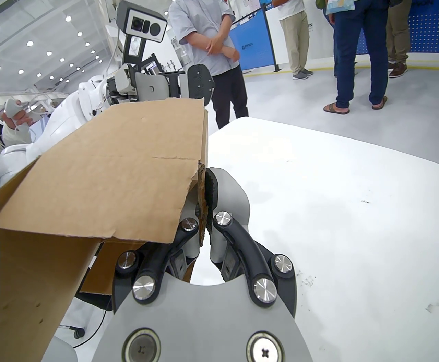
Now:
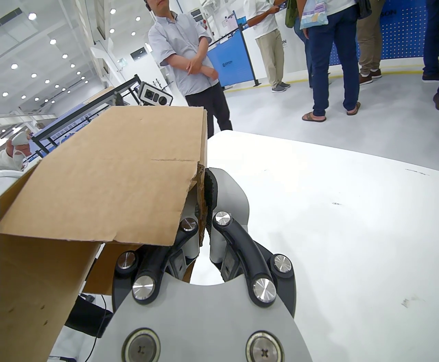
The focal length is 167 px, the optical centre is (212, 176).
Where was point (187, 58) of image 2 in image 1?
[207, 37]
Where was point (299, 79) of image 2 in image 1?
[323, 67]
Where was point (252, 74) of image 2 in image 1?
[273, 58]
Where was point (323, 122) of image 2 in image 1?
[347, 115]
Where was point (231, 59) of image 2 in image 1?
[251, 41]
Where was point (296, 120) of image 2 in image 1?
[317, 110]
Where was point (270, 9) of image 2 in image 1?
out of view
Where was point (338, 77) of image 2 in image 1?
[365, 68]
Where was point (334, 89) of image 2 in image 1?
[361, 80]
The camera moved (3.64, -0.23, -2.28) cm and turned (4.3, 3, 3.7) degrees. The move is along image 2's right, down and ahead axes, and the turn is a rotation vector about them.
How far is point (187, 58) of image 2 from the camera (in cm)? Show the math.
Match in image 1: (207, 37)
Lens distortion: too large to triangulate
Depth ≈ 110.8 cm
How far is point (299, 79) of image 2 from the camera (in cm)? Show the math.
Match in image 1: (323, 67)
Lens distortion: too large to triangulate
Depth ≈ 282.2 cm
